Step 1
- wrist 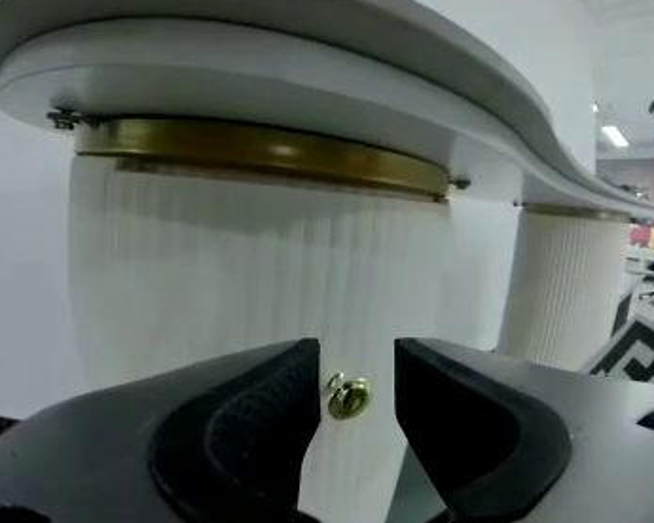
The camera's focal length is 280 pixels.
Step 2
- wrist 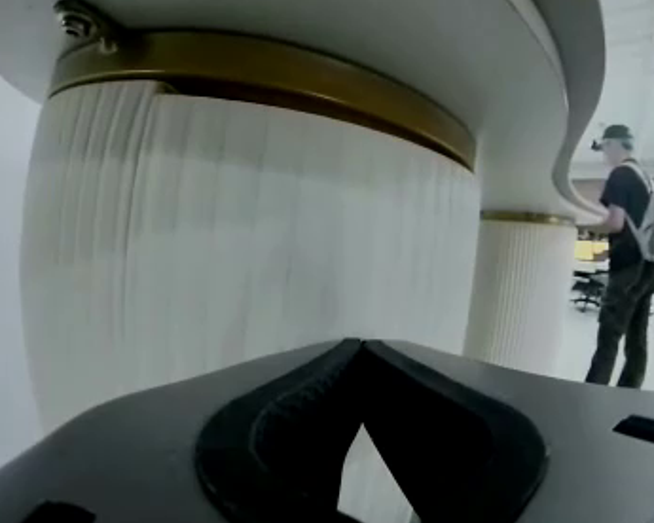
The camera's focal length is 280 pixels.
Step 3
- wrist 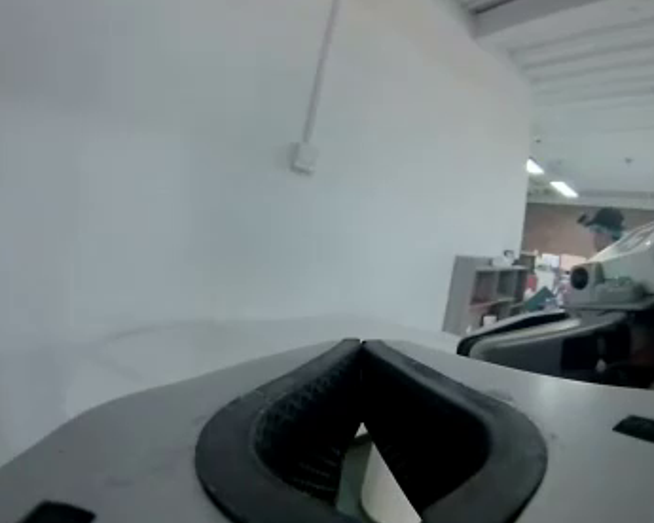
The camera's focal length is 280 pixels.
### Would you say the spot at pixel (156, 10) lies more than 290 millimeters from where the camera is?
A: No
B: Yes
B

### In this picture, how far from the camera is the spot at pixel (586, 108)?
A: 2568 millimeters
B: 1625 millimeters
B

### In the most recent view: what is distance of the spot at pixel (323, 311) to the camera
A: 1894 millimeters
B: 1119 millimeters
B

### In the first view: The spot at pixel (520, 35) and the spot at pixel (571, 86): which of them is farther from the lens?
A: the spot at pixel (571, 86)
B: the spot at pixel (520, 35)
A

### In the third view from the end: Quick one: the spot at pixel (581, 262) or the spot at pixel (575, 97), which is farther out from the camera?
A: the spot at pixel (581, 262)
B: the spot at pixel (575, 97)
B

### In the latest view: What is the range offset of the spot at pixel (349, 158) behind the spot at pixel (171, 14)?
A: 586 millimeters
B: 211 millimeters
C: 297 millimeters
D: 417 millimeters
D

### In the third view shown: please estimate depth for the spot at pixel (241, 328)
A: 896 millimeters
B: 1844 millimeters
A

